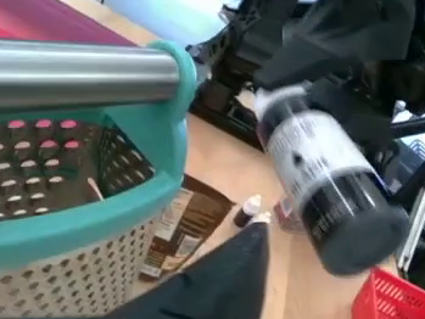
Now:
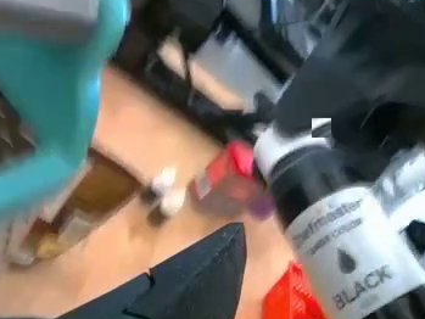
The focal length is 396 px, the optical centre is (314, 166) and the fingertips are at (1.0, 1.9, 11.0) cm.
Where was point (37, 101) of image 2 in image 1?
[148, 144]
